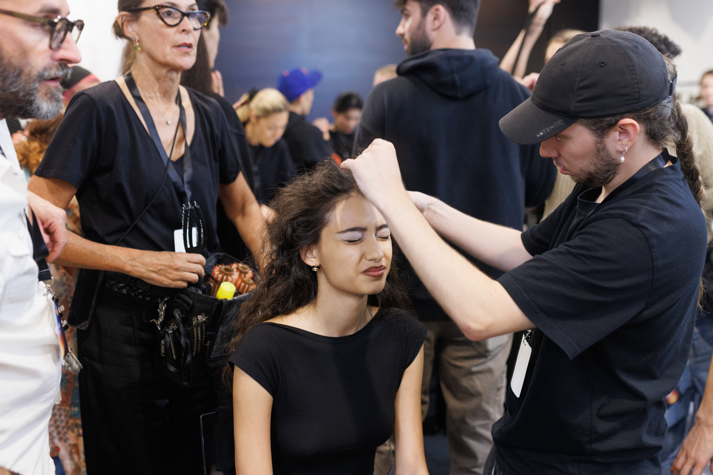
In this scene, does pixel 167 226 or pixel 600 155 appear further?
pixel 167 226

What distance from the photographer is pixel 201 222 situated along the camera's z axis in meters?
1.87

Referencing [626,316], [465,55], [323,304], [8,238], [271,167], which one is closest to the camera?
[8,238]

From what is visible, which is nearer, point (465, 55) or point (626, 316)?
point (626, 316)

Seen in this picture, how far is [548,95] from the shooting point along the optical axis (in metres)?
1.23

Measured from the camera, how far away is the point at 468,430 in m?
2.37

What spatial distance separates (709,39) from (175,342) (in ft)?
25.3

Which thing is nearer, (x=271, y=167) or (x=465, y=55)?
(x=465, y=55)

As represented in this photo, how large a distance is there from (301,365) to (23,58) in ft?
3.22

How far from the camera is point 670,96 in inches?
49.0

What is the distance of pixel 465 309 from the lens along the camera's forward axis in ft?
3.83

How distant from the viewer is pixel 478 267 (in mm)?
2370

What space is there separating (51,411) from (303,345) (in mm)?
667

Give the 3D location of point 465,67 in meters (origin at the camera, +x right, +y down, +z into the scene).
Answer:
(0.42, -0.67, 2.28)

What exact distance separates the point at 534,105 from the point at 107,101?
49.5 inches

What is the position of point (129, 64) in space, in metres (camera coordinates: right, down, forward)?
(-0.79, -0.60, 2.03)

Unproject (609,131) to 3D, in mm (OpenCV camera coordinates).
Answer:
(519, -218, 1198)

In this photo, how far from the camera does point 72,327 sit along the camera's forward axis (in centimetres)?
208

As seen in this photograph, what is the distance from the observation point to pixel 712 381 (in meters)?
1.73

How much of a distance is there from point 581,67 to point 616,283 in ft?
1.45

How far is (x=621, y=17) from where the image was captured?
26.5 feet

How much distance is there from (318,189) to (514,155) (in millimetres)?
1003

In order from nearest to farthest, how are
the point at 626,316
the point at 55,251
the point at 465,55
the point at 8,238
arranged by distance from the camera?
1. the point at 8,238
2. the point at 626,316
3. the point at 55,251
4. the point at 465,55
